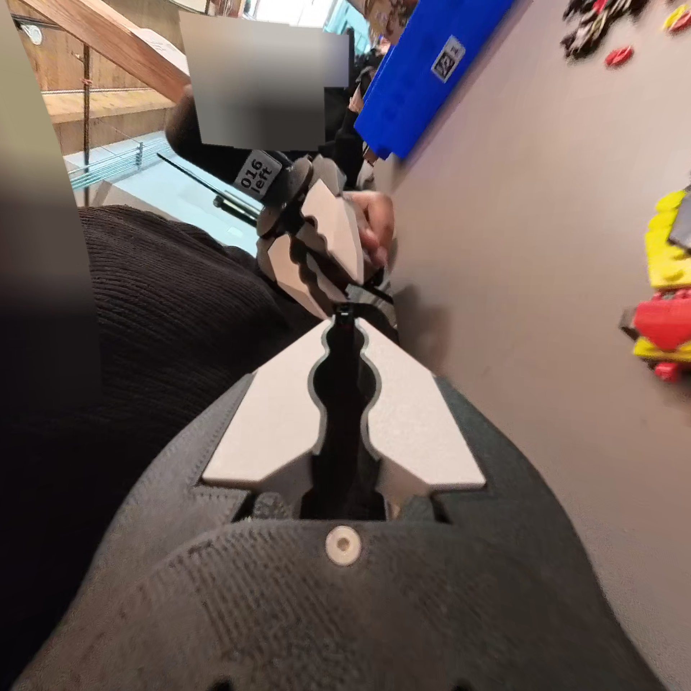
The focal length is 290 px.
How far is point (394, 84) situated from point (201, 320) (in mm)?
466

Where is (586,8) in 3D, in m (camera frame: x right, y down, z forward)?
(0.181, -0.252, 0.217)

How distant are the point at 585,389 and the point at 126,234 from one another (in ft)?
1.152

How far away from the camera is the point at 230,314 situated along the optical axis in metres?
0.255

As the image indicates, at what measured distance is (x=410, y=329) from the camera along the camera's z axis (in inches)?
10.03

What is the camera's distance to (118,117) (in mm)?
3673

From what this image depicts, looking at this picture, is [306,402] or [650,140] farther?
[650,140]

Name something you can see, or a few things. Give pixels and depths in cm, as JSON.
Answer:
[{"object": "lego model", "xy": [669, 299], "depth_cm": 9.4}, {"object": "blue bin", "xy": [418, 75], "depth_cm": 42.8}]

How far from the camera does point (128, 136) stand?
3.929m

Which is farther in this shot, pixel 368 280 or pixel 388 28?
pixel 388 28

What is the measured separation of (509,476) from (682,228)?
104 mm

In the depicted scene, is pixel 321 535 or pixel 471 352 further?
pixel 471 352

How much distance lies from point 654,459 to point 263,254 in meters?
0.245

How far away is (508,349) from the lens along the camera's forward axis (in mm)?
157

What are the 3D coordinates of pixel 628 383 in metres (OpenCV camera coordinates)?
(0.102, 0.014, 0.105)

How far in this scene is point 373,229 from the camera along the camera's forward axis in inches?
8.92

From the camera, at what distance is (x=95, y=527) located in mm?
150

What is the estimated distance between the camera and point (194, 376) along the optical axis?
0.211 metres
